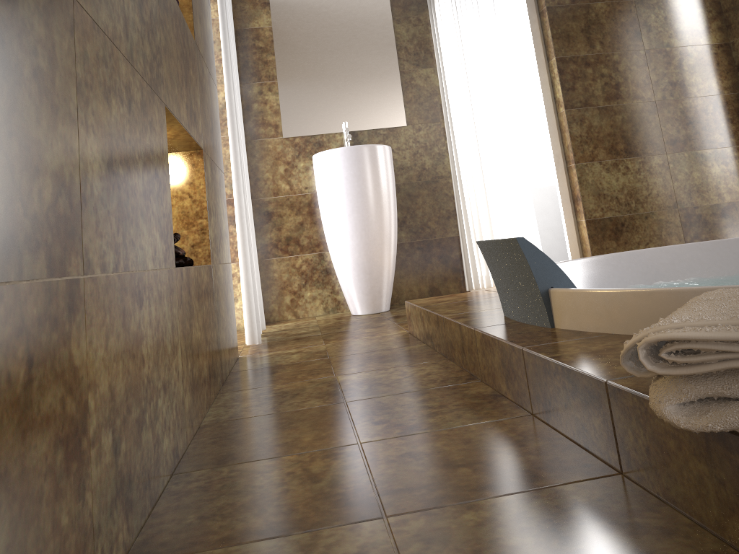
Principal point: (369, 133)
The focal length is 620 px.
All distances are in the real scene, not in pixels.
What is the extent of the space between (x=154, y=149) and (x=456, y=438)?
77 cm

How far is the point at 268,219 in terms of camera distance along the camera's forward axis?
3.69 metres

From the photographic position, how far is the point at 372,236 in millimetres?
3330

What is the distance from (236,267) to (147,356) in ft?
8.11

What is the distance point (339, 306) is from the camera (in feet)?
11.9

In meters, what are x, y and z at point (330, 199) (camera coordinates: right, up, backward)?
(-0.21, -0.36, -3.38)

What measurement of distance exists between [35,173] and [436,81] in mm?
3457

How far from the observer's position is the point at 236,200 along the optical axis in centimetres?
264

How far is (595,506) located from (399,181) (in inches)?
120

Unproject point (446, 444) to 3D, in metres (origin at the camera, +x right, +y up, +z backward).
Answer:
(0.13, -0.54, -1.08)

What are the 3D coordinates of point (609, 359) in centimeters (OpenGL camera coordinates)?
(39, -37, -101)

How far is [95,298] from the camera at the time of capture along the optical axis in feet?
2.55

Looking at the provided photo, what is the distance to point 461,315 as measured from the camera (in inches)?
71.6

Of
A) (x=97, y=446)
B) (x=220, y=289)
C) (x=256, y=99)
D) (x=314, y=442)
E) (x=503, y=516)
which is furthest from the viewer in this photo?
(x=256, y=99)

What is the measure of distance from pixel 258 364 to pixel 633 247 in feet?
8.84

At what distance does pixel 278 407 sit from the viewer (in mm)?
1493

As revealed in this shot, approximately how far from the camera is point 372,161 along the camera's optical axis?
3.39 m

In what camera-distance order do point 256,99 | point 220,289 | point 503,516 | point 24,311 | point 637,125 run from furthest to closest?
point 637,125, point 256,99, point 220,289, point 503,516, point 24,311

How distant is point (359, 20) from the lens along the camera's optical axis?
399 cm

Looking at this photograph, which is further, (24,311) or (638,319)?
(638,319)

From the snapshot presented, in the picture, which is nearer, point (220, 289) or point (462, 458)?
point (462, 458)

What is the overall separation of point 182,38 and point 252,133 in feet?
6.73

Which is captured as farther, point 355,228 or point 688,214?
point 688,214
